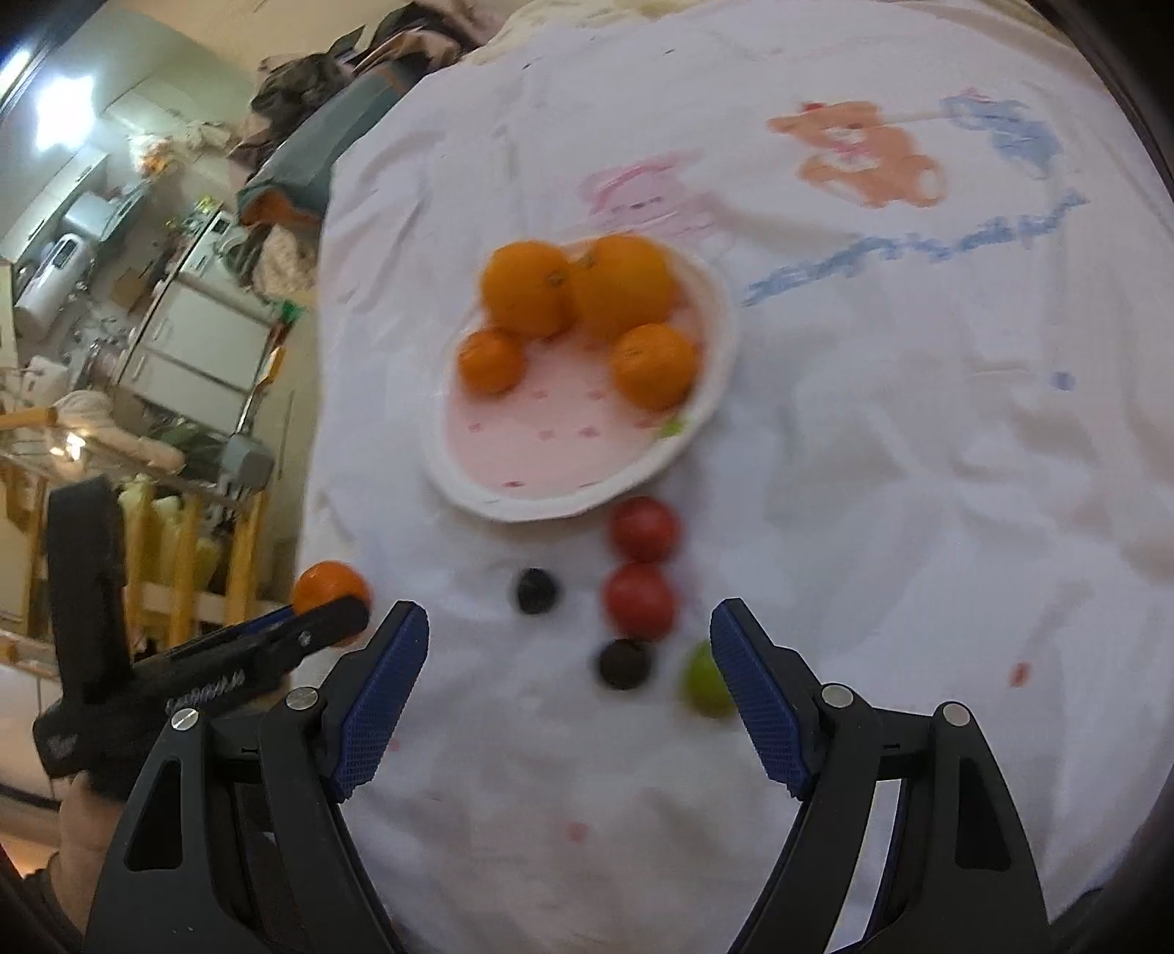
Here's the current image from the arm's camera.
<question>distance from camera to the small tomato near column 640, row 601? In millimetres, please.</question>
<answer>Approximately 184mm.</answer>
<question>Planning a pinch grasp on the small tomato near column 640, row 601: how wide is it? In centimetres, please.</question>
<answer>Approximately 2.9cm.</answer>
